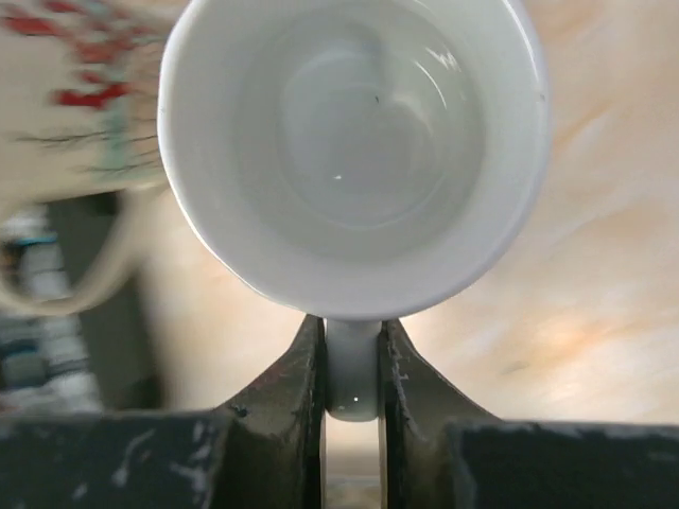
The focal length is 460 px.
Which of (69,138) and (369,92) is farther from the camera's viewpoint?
(69,138)

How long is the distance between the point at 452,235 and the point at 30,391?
0.353 meters

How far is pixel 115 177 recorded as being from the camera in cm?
19.8

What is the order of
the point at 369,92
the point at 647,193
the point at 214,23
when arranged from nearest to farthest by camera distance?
the point at 214,23 → the point at 369,92 → the point at 647,193

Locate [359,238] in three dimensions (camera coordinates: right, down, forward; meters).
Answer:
(0.006, -0.005, 0.132)

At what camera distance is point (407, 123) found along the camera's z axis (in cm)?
13.5

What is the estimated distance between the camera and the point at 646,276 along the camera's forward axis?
0.166 meters

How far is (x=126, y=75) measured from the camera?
0.586 feet

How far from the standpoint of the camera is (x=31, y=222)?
0.294m

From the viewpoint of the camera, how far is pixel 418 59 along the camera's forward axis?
12.8 cm

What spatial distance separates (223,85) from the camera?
11.9 cm

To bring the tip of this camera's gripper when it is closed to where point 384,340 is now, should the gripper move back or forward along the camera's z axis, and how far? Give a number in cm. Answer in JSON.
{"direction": "back", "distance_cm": 3.6}

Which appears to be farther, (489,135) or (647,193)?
(647,193)

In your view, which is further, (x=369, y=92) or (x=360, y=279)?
(x=369, y=92)

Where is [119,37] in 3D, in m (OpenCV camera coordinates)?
(-0.083, -0.082, 0.179)

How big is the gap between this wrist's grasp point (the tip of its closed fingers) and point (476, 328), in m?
0.083

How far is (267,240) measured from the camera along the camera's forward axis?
0.401ft

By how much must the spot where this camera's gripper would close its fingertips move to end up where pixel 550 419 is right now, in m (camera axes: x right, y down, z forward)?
(0.087, 0.052, 0.048)

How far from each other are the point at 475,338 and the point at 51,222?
9.87 inches

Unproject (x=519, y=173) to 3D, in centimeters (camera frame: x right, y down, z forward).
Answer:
(4.1, -1.9, 10.3)

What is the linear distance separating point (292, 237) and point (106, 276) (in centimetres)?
13.0

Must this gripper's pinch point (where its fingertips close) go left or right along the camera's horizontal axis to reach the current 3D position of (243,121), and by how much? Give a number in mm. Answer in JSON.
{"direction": "left", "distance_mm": 32}

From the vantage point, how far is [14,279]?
31.8 centimetres

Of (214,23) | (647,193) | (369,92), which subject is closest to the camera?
(214,23)

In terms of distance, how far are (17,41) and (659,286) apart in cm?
23.5

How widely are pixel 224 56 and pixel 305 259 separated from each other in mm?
55

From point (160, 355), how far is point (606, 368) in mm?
283
